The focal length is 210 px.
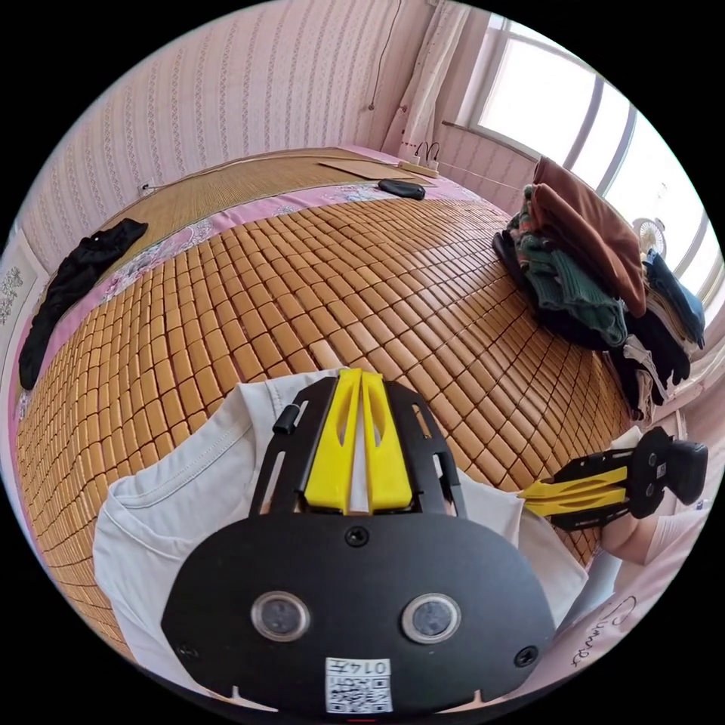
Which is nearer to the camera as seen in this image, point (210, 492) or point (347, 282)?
point (210, 492)

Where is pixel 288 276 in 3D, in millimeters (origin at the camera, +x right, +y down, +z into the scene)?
(-111, -133, 276)

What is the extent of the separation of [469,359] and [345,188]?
0.61 metres

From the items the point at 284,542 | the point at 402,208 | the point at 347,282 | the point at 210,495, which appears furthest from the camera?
the point at 402,208

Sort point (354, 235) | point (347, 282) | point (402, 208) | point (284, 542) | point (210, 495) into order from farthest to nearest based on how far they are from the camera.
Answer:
point (402, 208)
point (354, 235)
point (347, 282)
point (210, 495)
point (284, 542)

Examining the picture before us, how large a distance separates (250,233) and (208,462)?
0.39 meters

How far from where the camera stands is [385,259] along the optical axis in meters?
0.33

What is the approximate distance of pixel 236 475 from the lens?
0.15 metres

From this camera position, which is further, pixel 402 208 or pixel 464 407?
pixel 402 208

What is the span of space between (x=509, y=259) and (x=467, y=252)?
0.11m

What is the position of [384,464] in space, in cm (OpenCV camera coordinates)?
(0.7, 3.4, 7.1)

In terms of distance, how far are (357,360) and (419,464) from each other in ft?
0.56

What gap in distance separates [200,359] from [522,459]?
1.317 ft

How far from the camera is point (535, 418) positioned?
23.4 cm

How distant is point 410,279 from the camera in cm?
31.2

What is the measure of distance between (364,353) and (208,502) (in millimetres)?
222

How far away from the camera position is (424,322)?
27.8 centimetres

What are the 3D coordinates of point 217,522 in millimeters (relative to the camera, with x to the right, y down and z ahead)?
(-132, 135, 131)

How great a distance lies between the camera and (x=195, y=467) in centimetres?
14.8

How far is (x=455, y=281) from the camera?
13.26 inches

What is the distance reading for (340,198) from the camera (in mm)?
445

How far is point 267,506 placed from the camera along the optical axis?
2.26 inches

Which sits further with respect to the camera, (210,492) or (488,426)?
(488,426)
